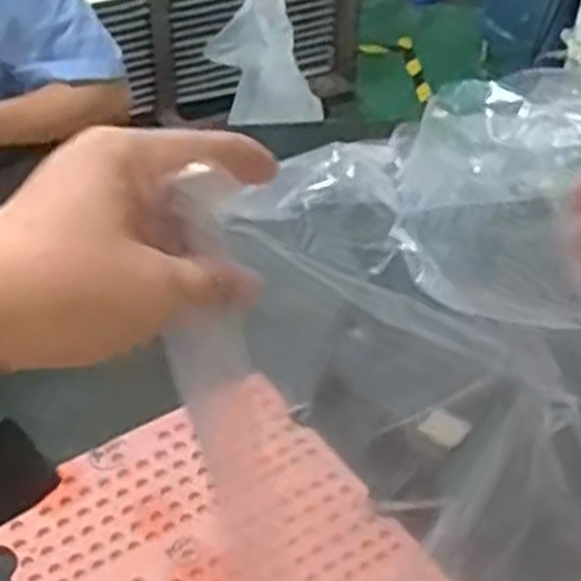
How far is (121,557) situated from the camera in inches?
29.42

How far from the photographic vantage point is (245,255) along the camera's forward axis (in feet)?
1.320

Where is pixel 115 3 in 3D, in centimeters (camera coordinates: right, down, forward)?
(-37.1, -59.5, 211.9)

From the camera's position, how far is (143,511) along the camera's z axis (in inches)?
30.49

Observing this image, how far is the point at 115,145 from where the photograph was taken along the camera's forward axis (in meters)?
0.326

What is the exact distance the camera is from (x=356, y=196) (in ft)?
1.384

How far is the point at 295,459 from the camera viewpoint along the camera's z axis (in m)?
0.829

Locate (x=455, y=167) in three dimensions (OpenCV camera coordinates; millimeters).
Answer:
(61, -44, 367)

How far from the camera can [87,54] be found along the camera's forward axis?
1200mm

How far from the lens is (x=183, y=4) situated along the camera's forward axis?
219.0 centimetres

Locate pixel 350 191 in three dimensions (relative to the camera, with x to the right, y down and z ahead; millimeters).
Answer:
(25, -41, 420)

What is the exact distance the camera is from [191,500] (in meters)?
0.783
